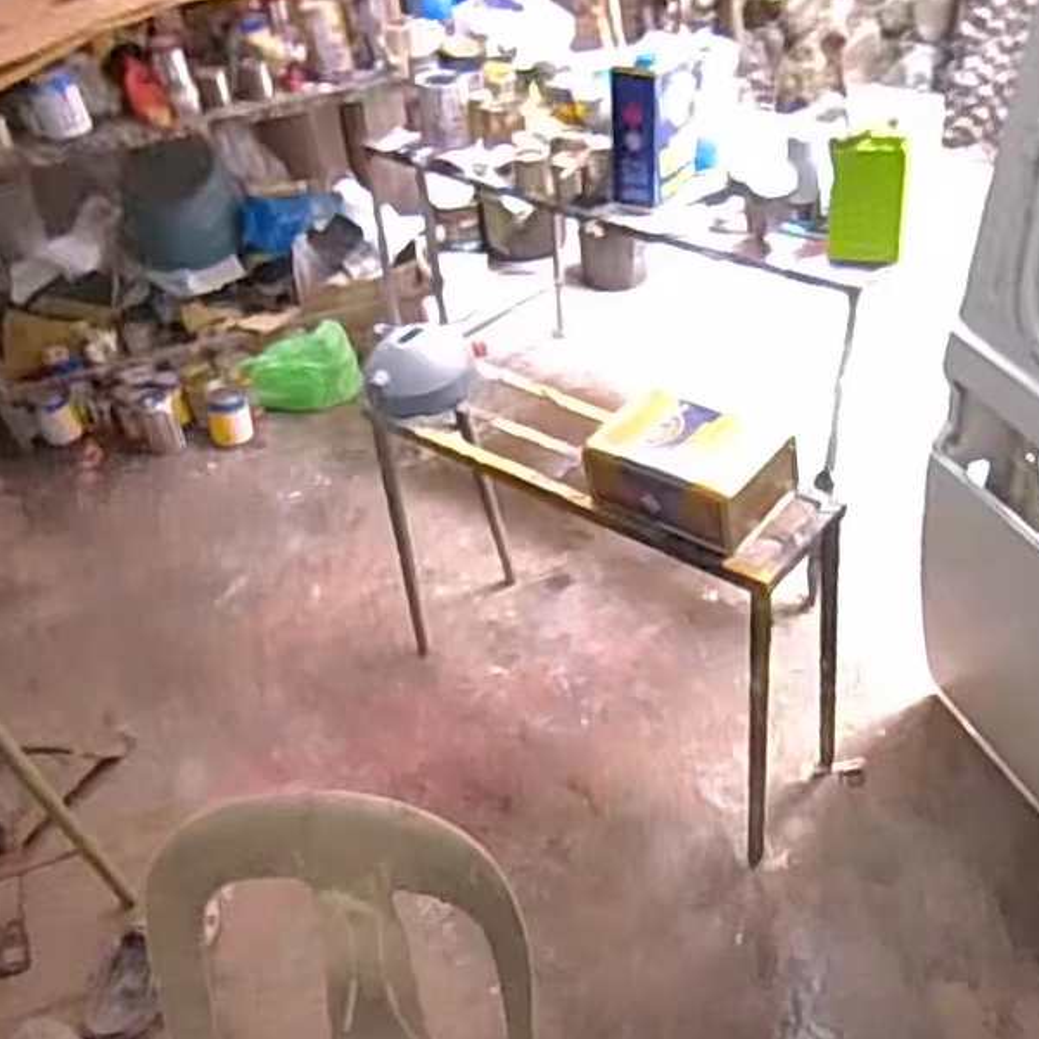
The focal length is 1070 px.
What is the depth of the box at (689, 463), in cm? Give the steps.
Opposite edges: (595, 430), (775, 509)
Actual size ≈ 27.4 cm
Size in the image = sqrt((775 - 595)^2 + (509 - 430)^2) = 197 px
Depth = focal length * actual size / size in the image = 1070 * 27.4 / 197 = 148.8 cm
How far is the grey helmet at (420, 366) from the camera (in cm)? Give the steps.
Opposite edges: (363, 372), (476, 372)
Actual size ≈ 18.5 cm
Size in the image = 476 - 363 = 113 px
Depth = focal length * actual size / size in the image = 1070 * 18.5 / 113 = 175.2 cm
